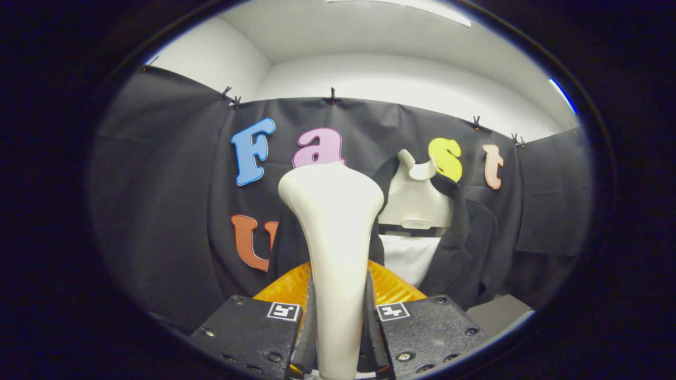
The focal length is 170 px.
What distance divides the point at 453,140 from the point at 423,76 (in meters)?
0.506

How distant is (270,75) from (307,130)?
750mm

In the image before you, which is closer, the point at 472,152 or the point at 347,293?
the point at 347,293

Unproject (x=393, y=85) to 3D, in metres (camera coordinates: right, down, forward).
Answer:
(0.257, -0.642, 0.666)

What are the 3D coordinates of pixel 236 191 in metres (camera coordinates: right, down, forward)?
(-0.462, -0.025, 0.658)

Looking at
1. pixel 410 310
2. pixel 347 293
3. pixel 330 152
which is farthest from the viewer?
pixel 330 152

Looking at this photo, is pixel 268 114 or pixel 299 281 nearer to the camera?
pixel 299 281

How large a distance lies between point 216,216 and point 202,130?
1.513 feet

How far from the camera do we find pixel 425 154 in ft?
1.957

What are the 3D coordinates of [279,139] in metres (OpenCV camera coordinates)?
(-0.247, -0.261, 0.616)

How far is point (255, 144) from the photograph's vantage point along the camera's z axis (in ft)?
2.110

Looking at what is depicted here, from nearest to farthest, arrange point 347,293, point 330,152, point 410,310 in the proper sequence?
1. point 410,310
2. point 347,293
3. point 330,152

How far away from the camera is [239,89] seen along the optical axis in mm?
656

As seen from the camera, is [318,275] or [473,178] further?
[473,178]

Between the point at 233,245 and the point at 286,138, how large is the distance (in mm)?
595

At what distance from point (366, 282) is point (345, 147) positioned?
1.780 feet

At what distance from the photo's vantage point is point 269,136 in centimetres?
62.4

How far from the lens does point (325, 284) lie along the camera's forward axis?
9.6 centimetres

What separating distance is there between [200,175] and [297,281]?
78.7cm

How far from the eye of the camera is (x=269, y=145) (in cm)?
62.3

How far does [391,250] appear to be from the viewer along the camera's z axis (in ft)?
0.681

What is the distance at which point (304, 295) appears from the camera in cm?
8.5

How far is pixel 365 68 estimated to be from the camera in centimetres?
70.2
